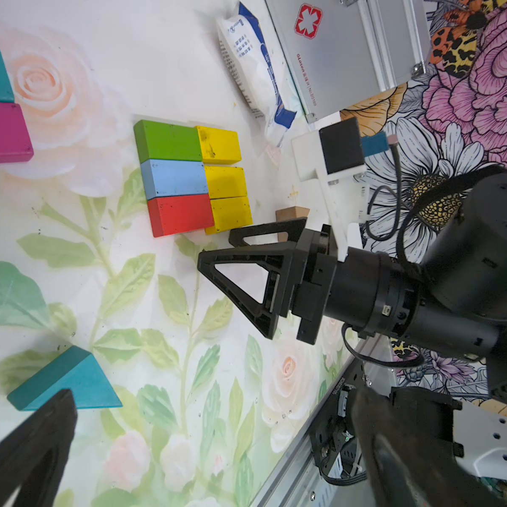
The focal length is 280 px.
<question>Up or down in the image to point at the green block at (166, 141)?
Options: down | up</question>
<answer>up</answer>
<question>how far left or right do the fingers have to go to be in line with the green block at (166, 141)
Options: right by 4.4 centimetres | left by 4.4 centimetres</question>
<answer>left by 4.4 centimetres</answer>
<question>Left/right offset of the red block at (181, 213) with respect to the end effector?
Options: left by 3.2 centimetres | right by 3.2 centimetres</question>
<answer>left by 3.2 centimetres</answer>
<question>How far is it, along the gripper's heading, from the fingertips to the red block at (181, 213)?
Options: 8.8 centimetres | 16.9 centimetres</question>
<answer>16.9 centimetres</answer>
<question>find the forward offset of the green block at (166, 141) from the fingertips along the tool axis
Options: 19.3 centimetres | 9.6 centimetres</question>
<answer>19.3 centimetres</answer>
